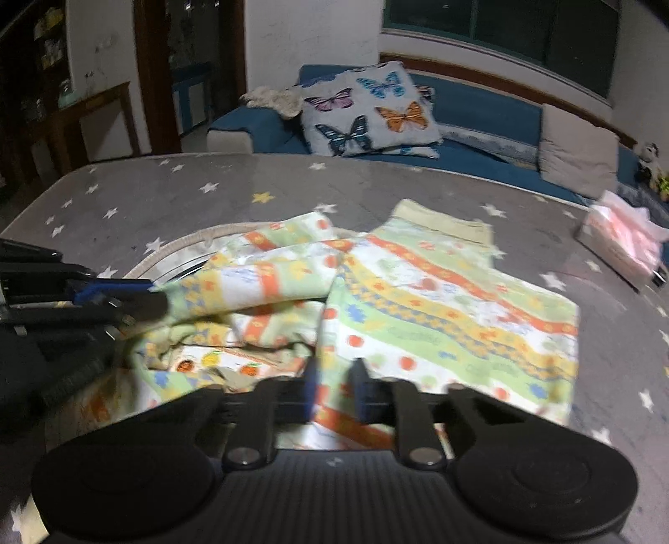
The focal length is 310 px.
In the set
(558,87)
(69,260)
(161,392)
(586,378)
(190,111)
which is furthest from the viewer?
(190,111)

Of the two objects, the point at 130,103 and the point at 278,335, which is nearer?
the point at 278,335

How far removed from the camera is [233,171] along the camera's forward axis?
1.275ft

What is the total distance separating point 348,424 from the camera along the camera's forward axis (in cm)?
15.1

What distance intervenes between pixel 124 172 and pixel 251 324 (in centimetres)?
44.1

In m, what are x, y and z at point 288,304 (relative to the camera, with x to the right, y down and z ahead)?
(-0.030, 0.009, 0.201)

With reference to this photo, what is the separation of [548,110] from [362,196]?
5.493 feet

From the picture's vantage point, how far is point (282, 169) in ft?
1.284

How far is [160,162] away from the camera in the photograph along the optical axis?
430 millimetres

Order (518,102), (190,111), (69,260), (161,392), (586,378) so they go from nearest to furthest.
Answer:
1. (161,392)
2. (586,378)
3. (69,260)
4. (518,102)
5. (190,111)

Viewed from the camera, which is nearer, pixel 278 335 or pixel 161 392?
pixel 161 392

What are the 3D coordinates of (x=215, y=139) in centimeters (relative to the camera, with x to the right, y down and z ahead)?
(-44.5, -56.1, 100.5)

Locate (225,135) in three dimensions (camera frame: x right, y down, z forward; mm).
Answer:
(-400, -566, 995)

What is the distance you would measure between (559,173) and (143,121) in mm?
2778

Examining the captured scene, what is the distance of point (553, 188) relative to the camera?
1.264 meters

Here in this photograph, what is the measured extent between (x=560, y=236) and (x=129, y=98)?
260.5cm

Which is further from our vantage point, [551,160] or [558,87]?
[558,87]

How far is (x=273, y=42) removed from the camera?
4.458 ft

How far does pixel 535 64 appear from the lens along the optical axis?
1.552 m

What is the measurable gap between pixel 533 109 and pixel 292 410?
193.3 centimetres

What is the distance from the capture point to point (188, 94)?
7.732ft

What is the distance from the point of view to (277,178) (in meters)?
0.373

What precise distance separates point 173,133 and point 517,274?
2.621 m
